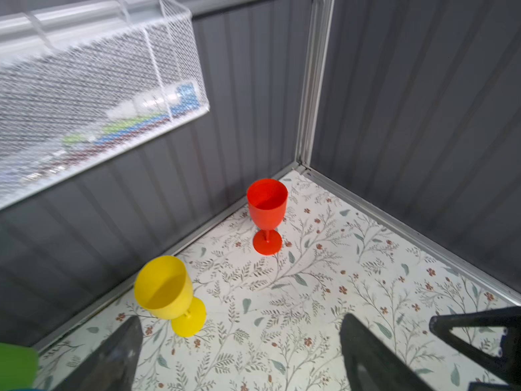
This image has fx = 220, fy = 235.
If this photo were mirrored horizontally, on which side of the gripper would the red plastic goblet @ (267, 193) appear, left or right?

left

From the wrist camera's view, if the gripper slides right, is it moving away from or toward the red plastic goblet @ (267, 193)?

toward

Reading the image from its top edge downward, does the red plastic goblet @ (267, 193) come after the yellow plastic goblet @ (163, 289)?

no

